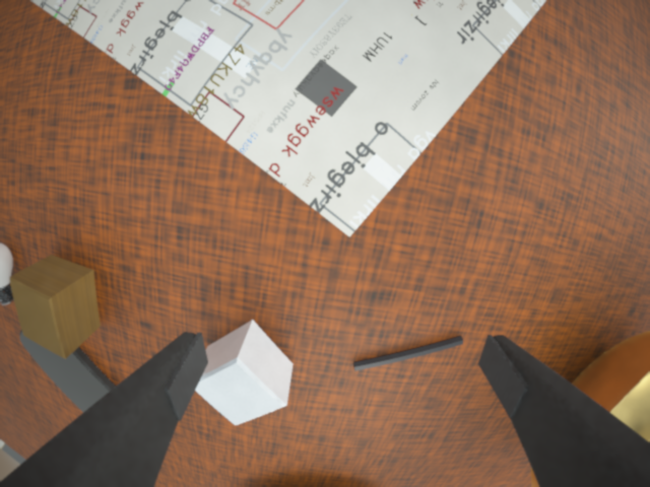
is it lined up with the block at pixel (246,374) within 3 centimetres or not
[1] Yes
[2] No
2
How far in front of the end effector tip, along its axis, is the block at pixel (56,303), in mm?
6 millimetres
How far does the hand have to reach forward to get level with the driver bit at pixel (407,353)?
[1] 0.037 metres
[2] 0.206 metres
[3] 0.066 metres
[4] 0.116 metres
1
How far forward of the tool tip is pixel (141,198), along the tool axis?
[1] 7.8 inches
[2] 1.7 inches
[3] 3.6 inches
2
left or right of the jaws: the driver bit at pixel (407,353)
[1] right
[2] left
1
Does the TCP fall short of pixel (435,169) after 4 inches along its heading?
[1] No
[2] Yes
1
